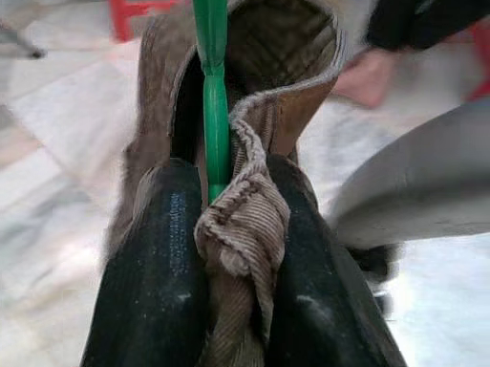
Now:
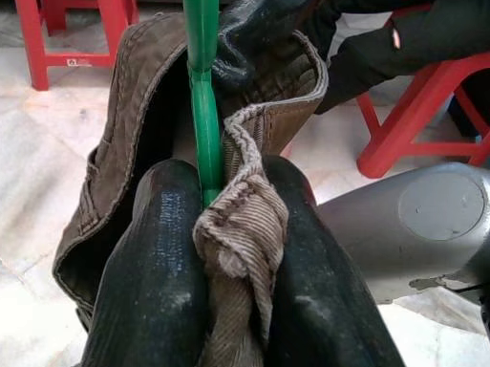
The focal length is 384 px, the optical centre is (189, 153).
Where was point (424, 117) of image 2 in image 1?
out of view
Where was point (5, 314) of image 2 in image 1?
[98, 246]
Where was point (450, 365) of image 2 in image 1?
out of view
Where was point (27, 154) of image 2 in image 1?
[112, 102]
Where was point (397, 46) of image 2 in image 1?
out of view
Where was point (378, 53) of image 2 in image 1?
out of view
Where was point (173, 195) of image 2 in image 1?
on the gripper
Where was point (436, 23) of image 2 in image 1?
out of view
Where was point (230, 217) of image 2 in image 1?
on the gripper
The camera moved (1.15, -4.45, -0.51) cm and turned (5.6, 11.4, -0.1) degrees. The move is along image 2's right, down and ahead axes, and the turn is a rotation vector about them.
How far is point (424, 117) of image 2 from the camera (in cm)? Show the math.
Same point in image 1: out of view, so can't triangulate
Depth by eye ≈ 89.5 cm
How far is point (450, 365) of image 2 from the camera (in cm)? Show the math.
Same point in image 1: out of view, so can't triangulate
Depth by eye ≈ 80.8 cm
